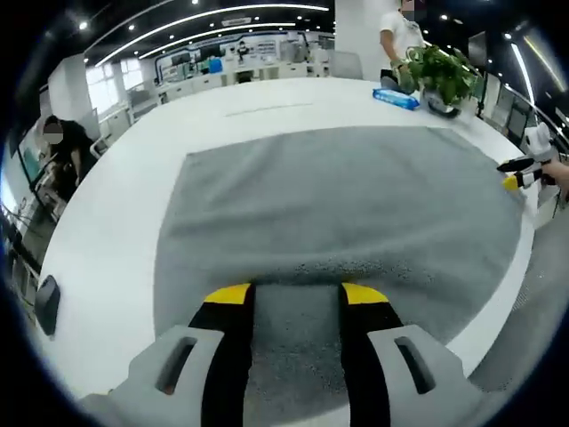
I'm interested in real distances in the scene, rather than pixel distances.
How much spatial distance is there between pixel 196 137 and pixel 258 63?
3.137 meters

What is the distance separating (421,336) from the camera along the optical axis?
2.00 inches

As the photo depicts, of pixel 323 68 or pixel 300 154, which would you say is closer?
pixel 300 154

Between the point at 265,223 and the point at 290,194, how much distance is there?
46 millimetres

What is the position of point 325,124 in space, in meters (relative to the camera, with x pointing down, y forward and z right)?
(-0.154, 0.327, 0.063)

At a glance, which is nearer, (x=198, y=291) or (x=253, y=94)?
(x=198, y=291)

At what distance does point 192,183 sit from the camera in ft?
0.691

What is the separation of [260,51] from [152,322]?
20.653 feet

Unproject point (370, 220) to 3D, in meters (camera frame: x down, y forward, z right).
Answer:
(0.011, 0.154, 0.068)

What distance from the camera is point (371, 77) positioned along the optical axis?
1802mm

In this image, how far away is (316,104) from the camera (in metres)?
0.433

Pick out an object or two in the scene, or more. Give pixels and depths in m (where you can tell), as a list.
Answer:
- white tabletop (116, 222)
- grey towel (338, 205): 0.171 m

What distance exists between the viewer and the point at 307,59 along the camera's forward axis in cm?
268.0

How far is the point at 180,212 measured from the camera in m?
0.176

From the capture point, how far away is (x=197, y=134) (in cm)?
32.7

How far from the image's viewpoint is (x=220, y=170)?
8.84 inches

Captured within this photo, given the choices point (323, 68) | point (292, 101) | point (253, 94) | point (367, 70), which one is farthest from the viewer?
point (323, 68)

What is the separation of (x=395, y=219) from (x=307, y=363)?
0.139 meters
